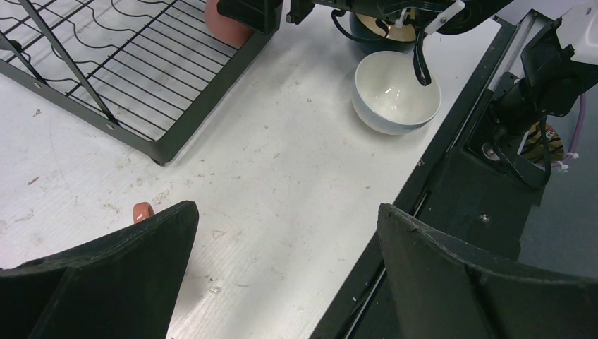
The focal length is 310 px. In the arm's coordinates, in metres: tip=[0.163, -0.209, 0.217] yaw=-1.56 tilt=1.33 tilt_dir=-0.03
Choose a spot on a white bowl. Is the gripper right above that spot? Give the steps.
White bowl: pixel (395, 104)
Spot straight below the gripper: (263, 269)
Offset right in the picture: about 0.173 m
Offset up in the picture: about 0.230 m
Picture right, in the arm's axes = (cos(yaw), sin(yaw)) = (cos(-1.56), sin(-1.56)) = (0.011, -1.000)
Picture up, in the arm's axes = (-sin(yaw), cos(yaw)) = (1.000, 0.011)
Move = offset right * picture right + offset up * picture up = 0.173 * (0.011, -1.000) + 0.230 * (1.000, 0.011) = (0.232, -0.170) m
New position = tip + move = (0.163, -0.209) + (0.232, -0.170) = (0.395, -0.379) m
Length of the move = sqrt(0.232^2 + (-0.170)^2) = 0.288 m
Lined up (within 0.02 m)? 0.288 >= 0.02, so no
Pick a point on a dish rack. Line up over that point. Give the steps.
Dish rack: pixel (123, 59)
Spot straight below the gripper: (263, 269)
Offset right in the picture: about -0.212 m
Offset up in the picture: about 0.274 m
Picture right, in the arm's axes = (cos(yaw), sin(yaw)) = (cos(-1.56), sin(-1.56)) = (0.011, -1.000)
Picture up, in the arm's axes = (-sin(yaw), cos(yaw)) = (1.000, 0.011)
Move = offset right * picture right + offset up * picture up = -0.212 * (0.011, -1.000) + 0.274 * (1.000, 0.011) = (0.272, 0.215) m
New position = tip + move = (0.163, -0.209) + (0.272, 0.215) = (0.435, 0.006) m
Length of the move = sqrt(0.272^2 + 0.215^2) = 0.347 m
Lined up before moving (within 0.02 m)? 0.347 >= 0.02, so no
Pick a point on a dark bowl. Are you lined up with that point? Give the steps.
Dark bowl: pixel (399, 42)
Spot straight below the gripper: (263, 269)
Offset right in the picture: about 0.168 m
Offset up in the picture: about 0.301 m
Picture right, in the arm's axes = (cos(yaw), sin(yaw)) = (cos(-1.56), sin(-1.56)) = (0.011, -1.000)
Picture up, in the arm's axes = (-sin(yaw), cos(yaw)) = (1.000, 0.011)
Move = offset right * picture right + offset up * picture up = 0.168 * (0.011, -1.000) + 0.301 * (1.000, 0.011) = (0.303, -0.165) m
New position = tip + move = (0.163, -0.209) + (0.303, -0.165) = (0.466, -0.374) m
Length of the move = sqrt(0.303^2 + (-0.165)^2) = 0.345 m
Lined up (within 0.02 m)? 0.345 >= 0.02, so no
